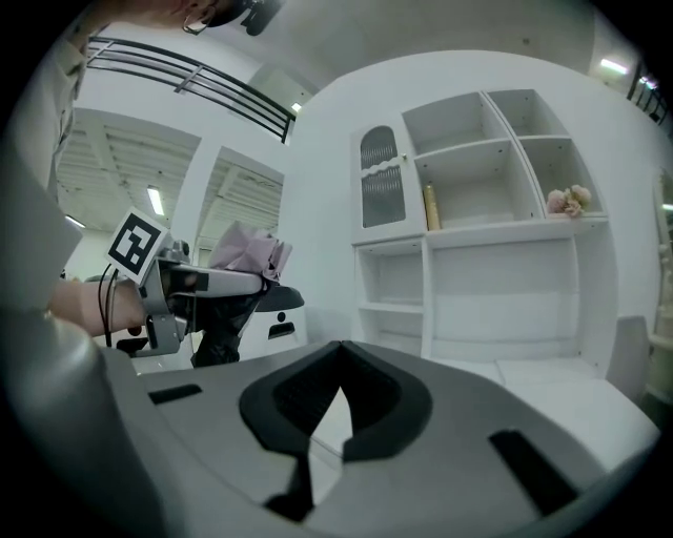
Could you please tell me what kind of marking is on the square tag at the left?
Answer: A black-and-white fiducial marker pattern
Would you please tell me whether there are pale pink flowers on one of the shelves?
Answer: Yes, there are
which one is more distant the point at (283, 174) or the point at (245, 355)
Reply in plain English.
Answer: The point at (283, 174).
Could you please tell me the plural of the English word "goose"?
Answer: Geese
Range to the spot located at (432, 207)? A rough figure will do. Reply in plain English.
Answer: Close to 0.55 m.
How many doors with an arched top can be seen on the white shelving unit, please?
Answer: There is one arched door.
